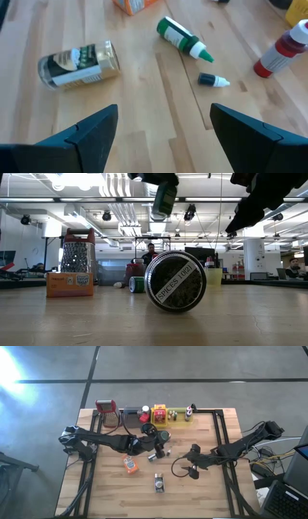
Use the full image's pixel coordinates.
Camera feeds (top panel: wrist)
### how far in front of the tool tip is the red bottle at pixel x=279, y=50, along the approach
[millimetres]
Around 119 mm.

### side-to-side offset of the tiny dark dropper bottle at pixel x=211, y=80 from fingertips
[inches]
Right 3.2 in.

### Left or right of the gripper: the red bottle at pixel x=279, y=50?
Right.

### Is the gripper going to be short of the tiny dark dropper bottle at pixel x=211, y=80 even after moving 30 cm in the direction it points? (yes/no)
No.

